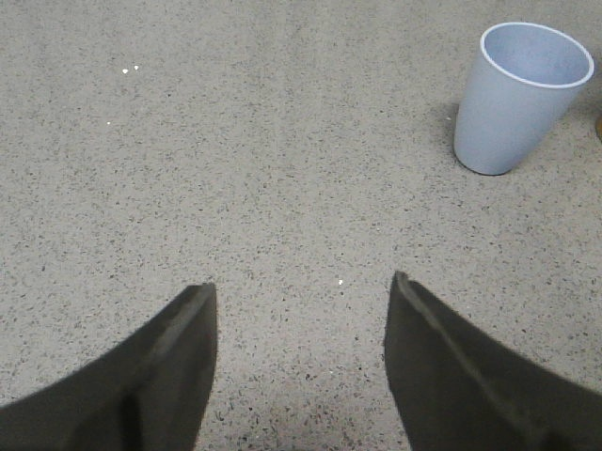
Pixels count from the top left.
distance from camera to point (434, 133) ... 43 cm.
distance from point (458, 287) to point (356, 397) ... 11 cm.
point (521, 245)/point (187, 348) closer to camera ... Point (187, 348).
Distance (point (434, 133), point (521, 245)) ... 13 cm.
